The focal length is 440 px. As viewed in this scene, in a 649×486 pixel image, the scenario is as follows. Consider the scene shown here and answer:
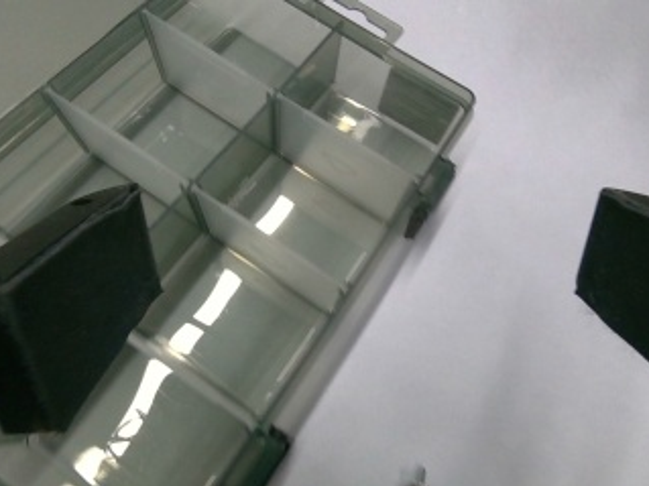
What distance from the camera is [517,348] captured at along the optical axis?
0.180 m

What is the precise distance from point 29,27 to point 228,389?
0.636ft

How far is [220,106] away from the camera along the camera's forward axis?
0.650 ft

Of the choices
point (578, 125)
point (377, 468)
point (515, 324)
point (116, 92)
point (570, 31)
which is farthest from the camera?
point (570, 31)

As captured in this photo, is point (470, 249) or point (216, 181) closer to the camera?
point (216, 181)

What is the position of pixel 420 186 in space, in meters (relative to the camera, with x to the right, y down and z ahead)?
(0.035, -0.021, 0.159)

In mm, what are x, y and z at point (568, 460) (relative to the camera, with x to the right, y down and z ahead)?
(95, 85, 166)

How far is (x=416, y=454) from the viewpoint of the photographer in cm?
16.3

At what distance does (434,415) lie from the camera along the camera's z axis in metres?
0.168

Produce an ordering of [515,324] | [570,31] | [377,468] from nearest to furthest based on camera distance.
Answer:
[377,468] → [515,324] → [570,31]

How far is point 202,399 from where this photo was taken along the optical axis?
163mm

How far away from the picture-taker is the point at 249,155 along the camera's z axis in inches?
7.03

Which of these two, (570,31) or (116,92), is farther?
(570,31)

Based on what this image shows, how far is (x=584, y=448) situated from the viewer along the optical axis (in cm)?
16.8

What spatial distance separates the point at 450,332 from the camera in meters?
0.180

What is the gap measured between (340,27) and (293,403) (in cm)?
15.2

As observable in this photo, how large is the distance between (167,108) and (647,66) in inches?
10.48

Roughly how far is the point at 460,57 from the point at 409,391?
175 millimetres

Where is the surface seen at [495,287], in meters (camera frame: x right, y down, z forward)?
(0.074, 0.019, 0.189)

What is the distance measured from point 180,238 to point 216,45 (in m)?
0.111

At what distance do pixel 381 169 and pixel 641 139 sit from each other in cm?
16.4

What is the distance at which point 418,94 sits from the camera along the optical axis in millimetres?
189

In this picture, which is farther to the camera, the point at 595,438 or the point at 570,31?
the point at 570,31
